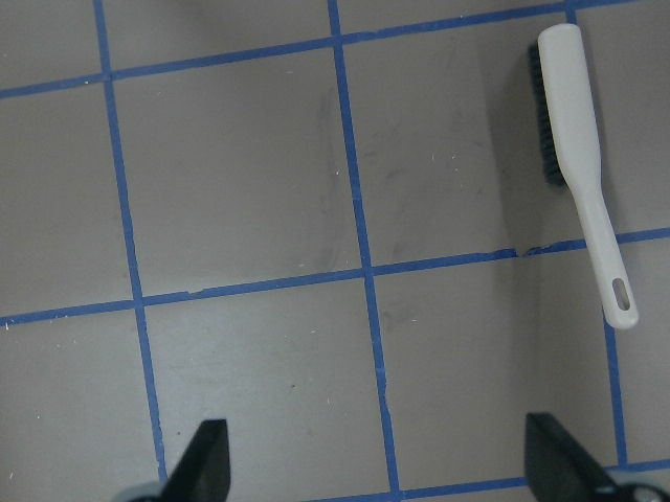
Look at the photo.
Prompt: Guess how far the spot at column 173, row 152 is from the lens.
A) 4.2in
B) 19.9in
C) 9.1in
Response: B

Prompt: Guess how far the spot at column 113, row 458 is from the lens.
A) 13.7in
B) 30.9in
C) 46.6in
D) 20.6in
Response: D

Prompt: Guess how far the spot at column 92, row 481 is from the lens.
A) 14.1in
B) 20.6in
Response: B

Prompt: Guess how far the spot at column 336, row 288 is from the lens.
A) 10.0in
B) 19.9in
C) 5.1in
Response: B

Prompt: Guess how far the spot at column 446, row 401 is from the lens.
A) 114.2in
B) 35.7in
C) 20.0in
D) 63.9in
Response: C

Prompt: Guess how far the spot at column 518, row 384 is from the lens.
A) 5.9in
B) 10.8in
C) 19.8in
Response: C

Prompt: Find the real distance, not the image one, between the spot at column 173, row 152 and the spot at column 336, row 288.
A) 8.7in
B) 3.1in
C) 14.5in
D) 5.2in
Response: A

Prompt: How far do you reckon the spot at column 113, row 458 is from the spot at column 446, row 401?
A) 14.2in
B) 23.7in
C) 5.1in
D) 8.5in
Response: A

